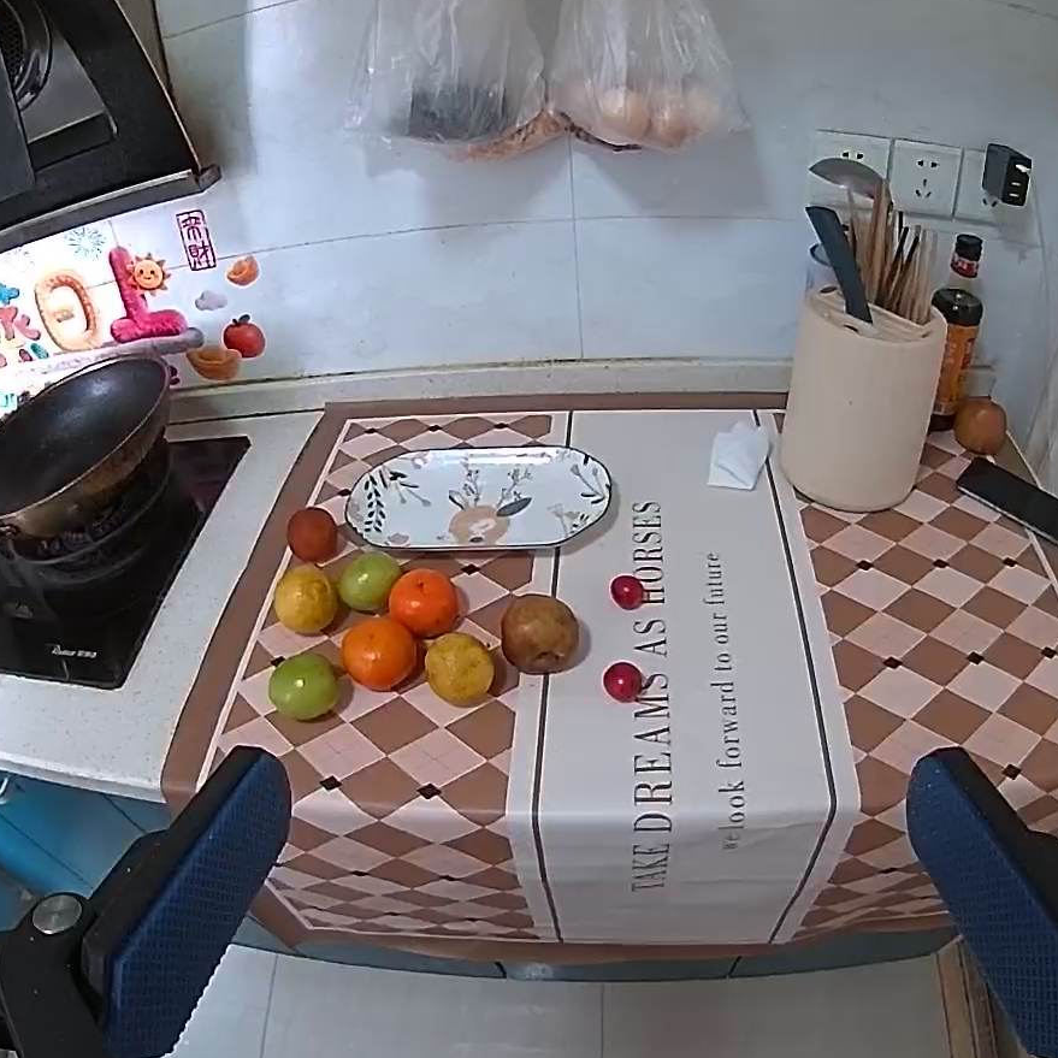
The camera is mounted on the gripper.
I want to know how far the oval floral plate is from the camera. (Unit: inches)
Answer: 30.8 inches
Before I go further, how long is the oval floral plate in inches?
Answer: 11.1 inches
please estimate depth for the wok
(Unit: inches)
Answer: 30.9 inches
